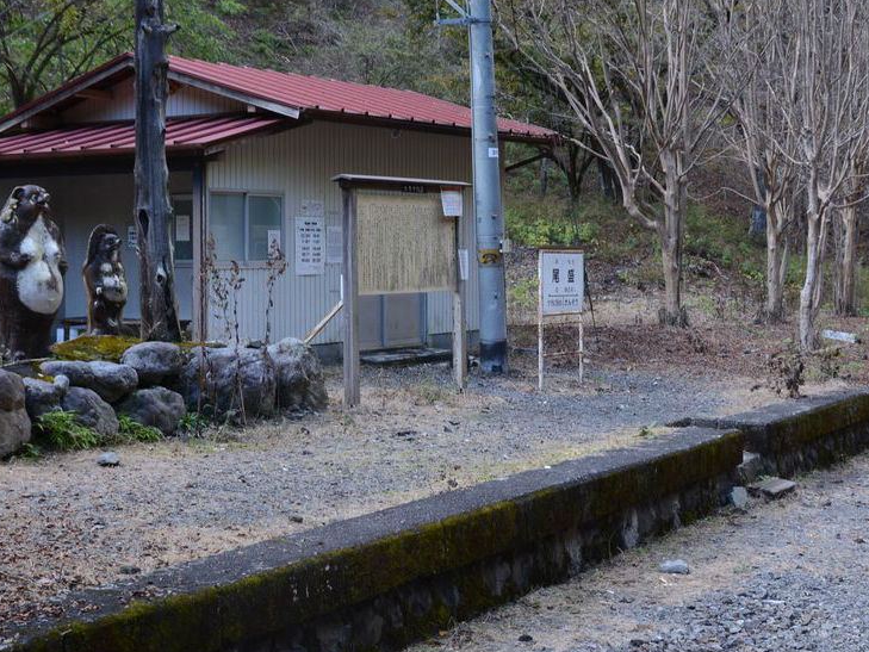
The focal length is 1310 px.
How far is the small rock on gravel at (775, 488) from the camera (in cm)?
943.8
